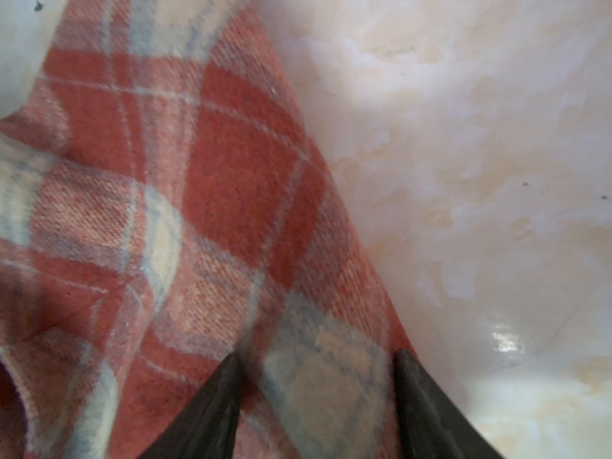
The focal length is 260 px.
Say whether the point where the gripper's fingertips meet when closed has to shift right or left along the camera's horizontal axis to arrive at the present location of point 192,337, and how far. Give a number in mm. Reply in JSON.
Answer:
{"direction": "left", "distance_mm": 45}

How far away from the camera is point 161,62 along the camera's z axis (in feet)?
0.294

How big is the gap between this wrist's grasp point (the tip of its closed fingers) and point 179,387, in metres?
0.052

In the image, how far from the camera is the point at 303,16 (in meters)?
0.113

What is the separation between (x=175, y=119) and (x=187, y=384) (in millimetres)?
91

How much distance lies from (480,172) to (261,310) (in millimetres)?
97

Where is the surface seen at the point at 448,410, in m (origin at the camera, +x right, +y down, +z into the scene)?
(0.036, 0.043, 0.065)

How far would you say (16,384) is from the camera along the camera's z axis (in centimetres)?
11.9

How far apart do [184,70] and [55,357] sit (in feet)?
0.450

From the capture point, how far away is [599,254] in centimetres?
9.0

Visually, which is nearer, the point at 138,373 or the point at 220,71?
the point at 220,71

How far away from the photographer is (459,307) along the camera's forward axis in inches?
4.27

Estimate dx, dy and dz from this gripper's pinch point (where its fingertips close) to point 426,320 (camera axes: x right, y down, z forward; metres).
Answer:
(0.051, -0.009, 0.017)

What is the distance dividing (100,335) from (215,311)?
0.256ft

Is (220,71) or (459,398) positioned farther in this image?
(459,398)

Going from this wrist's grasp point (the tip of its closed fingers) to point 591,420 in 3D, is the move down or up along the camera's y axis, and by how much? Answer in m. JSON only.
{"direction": "down", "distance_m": 0.022}

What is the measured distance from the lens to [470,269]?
10.5 centimetres

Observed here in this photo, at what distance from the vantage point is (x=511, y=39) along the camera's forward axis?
9.0 cm

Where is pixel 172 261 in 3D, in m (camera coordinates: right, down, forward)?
(-0.053, 0.012, 0.105)

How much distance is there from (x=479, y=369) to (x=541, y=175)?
0.256ft

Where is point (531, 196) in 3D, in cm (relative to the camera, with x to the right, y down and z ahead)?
(8.7, -1.2, 9.4)

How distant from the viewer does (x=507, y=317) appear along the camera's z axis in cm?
10.3

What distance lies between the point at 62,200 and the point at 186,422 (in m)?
0.103

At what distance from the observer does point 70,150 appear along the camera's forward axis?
11.5 centimetres
